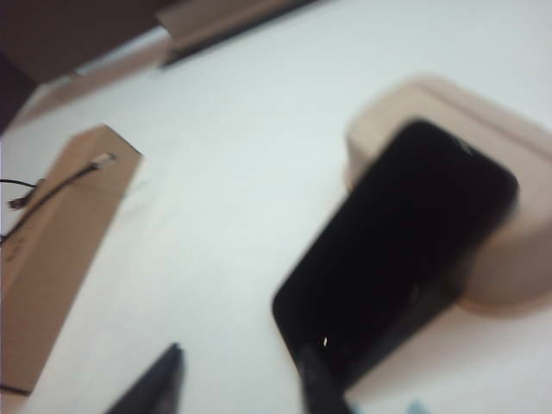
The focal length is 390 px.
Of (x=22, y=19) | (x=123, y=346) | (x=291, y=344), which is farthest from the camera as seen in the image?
(x=22, y=19)

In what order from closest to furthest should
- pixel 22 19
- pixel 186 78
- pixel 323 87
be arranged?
pixel 323 87
pixel 186 78
pixel 22 19

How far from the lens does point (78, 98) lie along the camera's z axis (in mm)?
807

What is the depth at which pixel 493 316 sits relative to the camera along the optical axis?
217mm

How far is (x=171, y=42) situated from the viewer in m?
0.739

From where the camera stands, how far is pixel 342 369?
219mm

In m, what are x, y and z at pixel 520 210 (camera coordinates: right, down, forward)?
(0.117, 0.002, 0.192)

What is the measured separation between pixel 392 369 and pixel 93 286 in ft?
1.043

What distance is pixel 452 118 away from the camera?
245 millimetres

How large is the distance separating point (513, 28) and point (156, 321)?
39.8 cm

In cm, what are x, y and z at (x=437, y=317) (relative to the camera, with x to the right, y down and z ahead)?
(9.2, 6.6, 23.1)

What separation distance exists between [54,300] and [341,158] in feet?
1.035

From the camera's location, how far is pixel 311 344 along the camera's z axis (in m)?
0.240

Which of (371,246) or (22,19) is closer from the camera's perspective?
(371,246)

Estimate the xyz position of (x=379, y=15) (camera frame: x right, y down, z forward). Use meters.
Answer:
(0.113, -0.218, 0.452)

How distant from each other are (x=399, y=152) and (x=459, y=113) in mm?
53

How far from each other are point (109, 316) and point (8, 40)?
75.3 centimetres

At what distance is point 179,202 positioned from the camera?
424 mm

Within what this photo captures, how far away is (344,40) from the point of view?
457 mm

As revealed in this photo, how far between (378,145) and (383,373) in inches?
5.57

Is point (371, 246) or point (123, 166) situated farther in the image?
point (123, 166)

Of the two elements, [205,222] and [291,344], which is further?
[205,222]

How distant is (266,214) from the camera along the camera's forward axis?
0.349m
